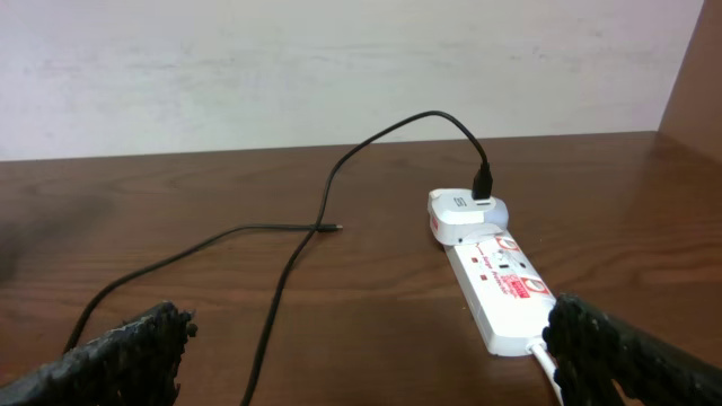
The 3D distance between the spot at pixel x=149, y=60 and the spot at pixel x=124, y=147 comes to 154 mm.
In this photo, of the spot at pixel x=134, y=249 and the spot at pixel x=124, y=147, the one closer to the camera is the spot at pixel x=134, y=249.
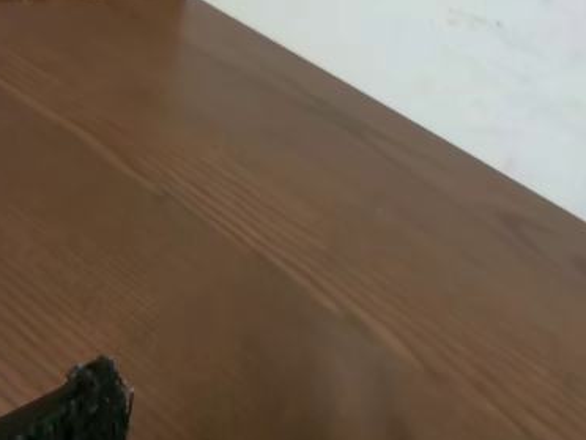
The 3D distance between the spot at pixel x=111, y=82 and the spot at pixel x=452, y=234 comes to 329 mm.
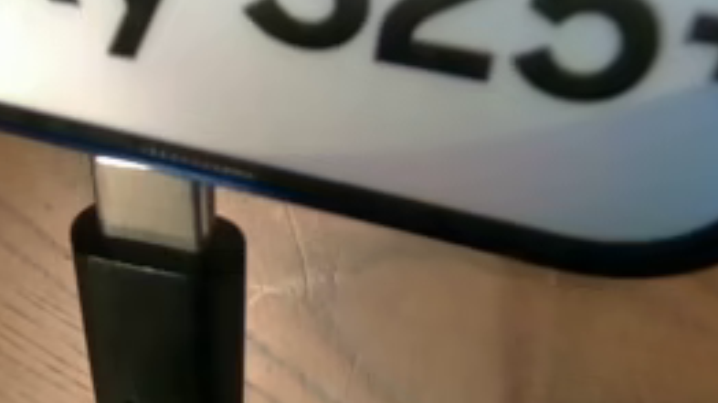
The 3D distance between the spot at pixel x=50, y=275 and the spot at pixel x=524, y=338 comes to 164 mm.
